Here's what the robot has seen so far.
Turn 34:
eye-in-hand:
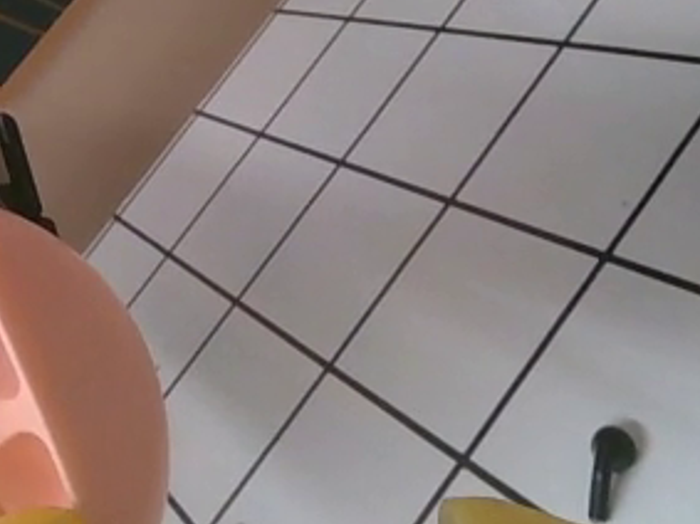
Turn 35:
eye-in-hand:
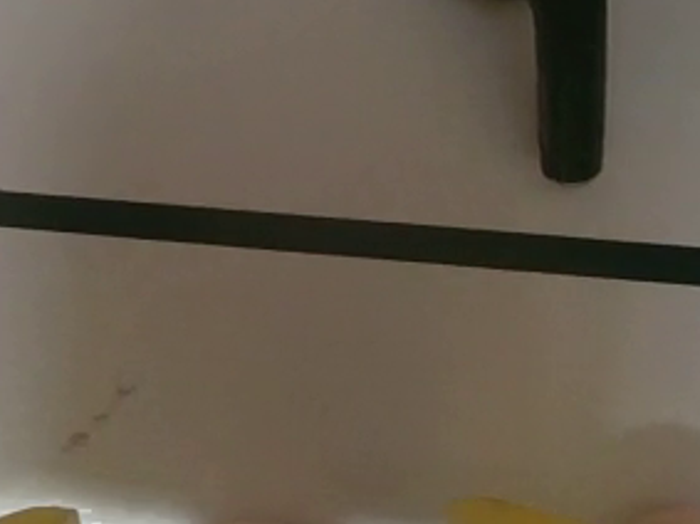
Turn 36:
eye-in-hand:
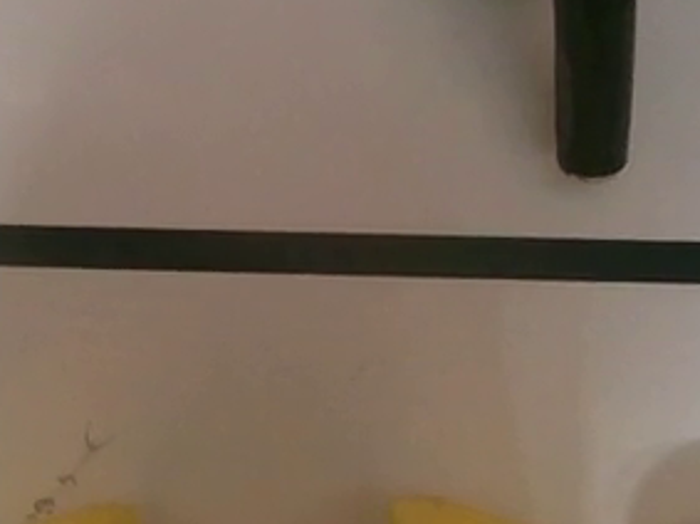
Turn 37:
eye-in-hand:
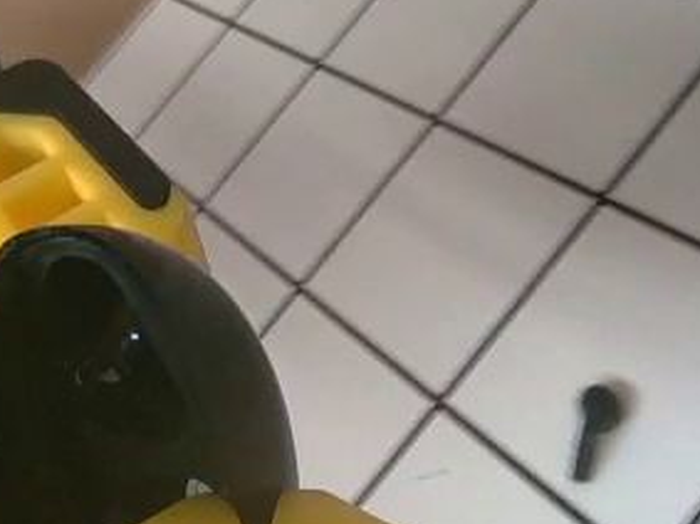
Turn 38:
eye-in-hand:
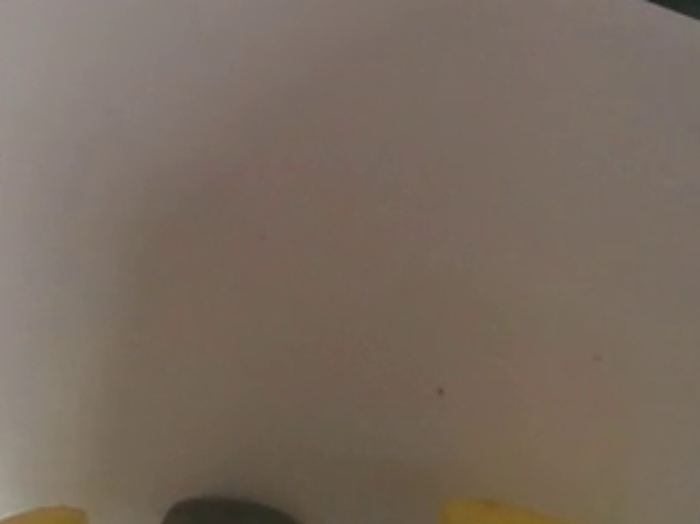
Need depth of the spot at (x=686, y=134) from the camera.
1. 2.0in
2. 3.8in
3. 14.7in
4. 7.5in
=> 2
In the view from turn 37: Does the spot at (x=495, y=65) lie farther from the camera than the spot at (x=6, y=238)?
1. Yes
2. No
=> 1
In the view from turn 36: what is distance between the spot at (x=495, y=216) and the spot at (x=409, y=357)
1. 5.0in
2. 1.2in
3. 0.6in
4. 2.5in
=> 3
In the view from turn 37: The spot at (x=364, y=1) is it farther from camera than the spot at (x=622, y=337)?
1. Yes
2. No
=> 1
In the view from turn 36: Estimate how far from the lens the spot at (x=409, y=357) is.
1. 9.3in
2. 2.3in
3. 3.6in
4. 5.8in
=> 3
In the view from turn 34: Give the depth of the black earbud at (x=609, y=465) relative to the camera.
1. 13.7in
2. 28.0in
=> 1
